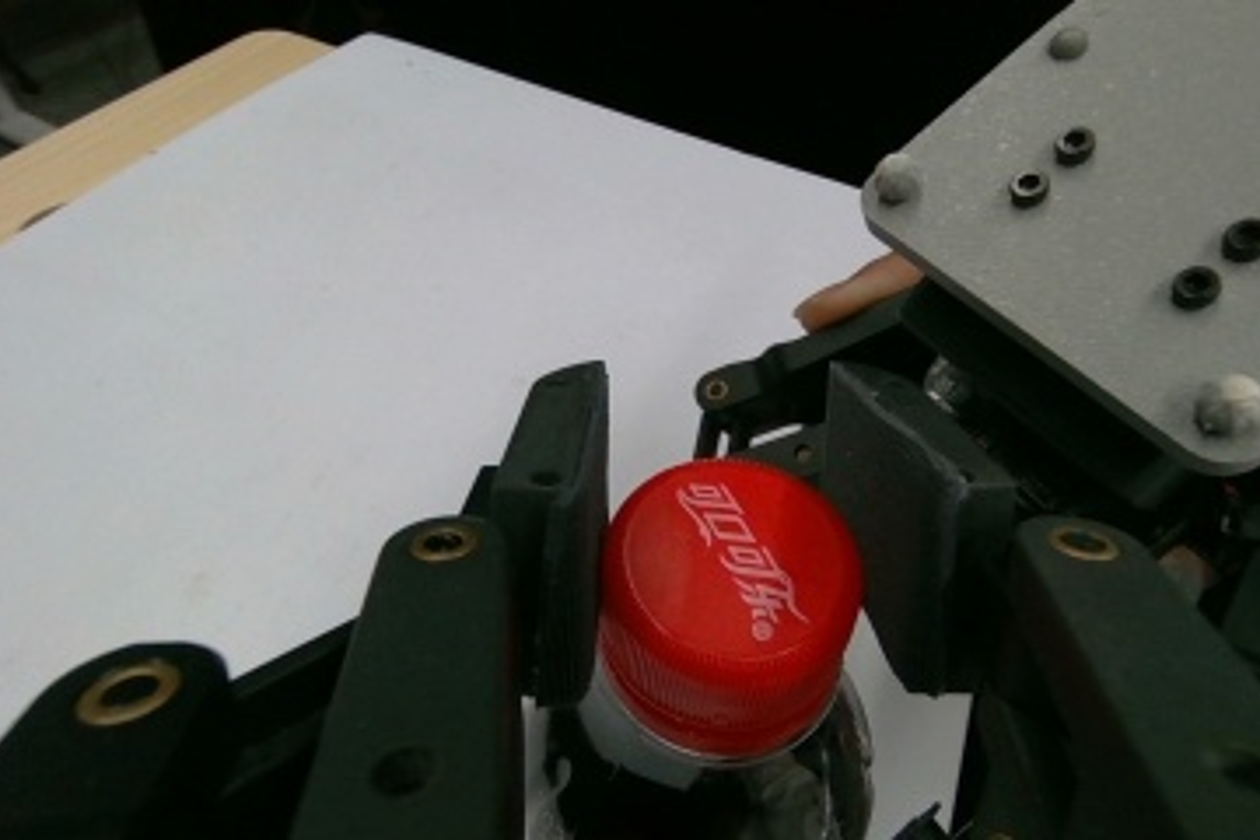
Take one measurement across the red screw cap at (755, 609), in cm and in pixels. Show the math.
Real size ≈ 2.9 cm
Opposite edges: (605, 603), (856, 614)
Size in the image = √((856 - 605)² + (614 - 603)²) = 251 px
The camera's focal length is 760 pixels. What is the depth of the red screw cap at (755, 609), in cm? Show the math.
Distance from the camera = focal length · real size / size in the image = 760 · 2.9 / 251 = 8.8 cm
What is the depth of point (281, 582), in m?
0.284
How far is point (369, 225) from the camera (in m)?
0.410
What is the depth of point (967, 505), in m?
0.079
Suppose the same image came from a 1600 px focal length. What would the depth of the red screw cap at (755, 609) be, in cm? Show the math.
Distance from the camera = focal length · real size / size in the image = 1600 · 2.9 / 251 = 18.5 cm
